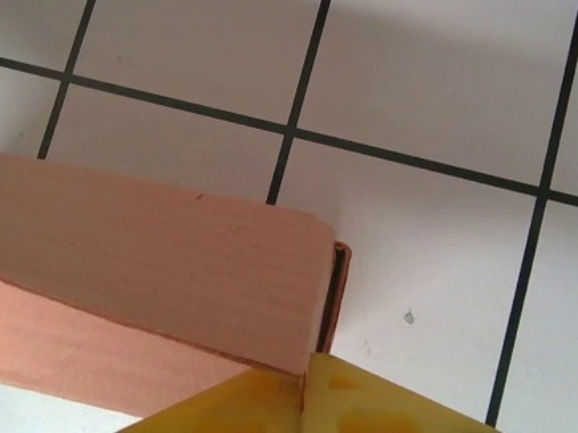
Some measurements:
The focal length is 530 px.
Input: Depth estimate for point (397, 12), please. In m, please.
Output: 0.21
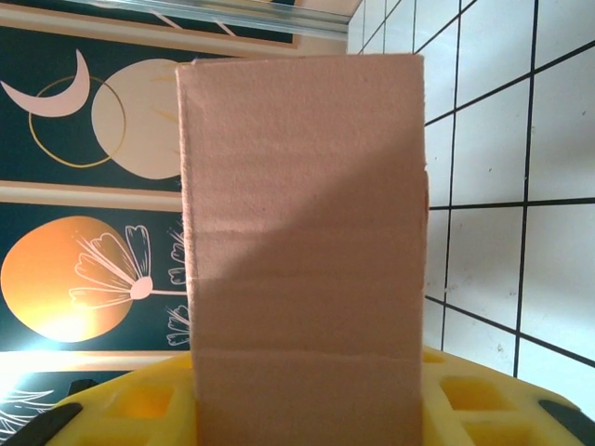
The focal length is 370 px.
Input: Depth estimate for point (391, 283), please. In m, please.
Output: 0.06
